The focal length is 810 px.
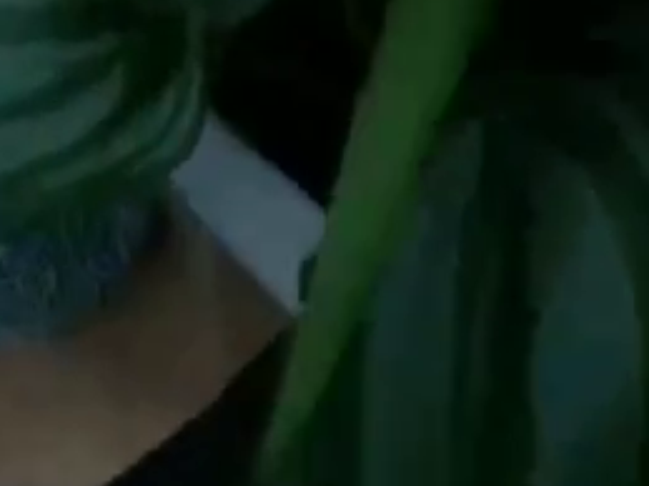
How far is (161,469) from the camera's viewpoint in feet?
0.202

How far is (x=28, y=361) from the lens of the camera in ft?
0.480

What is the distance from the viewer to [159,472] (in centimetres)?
6.2

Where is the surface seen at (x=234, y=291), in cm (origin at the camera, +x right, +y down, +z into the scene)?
(-1.7, 0.9, 15.3)

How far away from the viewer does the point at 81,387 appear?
0.144m

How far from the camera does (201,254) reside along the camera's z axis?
0.157 meters

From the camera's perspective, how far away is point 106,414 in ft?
0.465

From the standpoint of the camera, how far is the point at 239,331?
0.489ft

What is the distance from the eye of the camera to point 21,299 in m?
0.137

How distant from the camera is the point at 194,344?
14.8 centimetres
